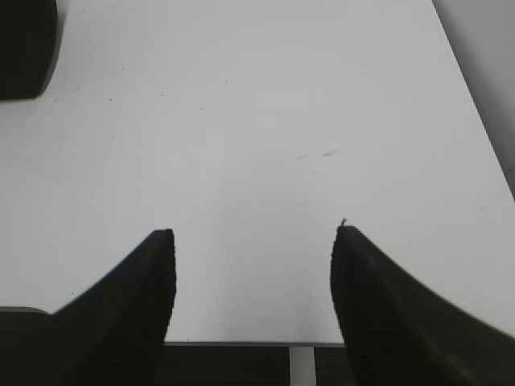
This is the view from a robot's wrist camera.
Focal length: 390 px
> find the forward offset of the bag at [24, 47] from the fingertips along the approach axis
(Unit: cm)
31.5cm or so.
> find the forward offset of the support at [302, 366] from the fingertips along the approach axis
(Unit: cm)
12.1cm or so.
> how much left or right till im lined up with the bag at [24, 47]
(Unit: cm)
22.1cm to the left or so.
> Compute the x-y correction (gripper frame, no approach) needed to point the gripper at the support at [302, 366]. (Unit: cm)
It's 3.8cm to the right and 18.9cm down in the gripper's frame.
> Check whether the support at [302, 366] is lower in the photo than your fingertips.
Yes.
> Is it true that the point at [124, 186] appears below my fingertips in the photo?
No.
